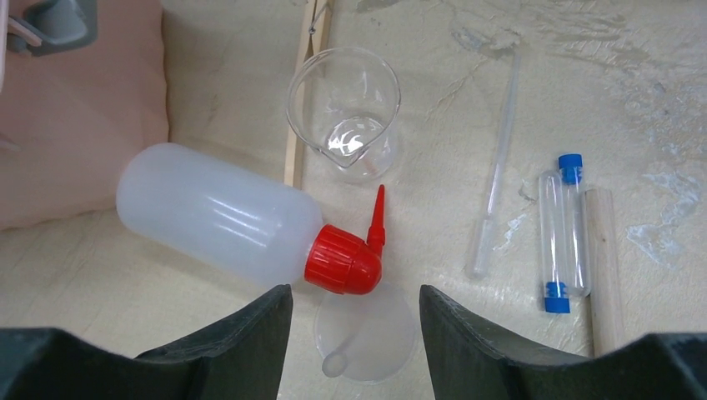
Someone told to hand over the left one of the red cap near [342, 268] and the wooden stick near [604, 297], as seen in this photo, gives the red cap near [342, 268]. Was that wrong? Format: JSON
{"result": "no"}
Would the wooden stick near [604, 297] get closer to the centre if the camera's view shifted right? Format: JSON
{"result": "yes"}
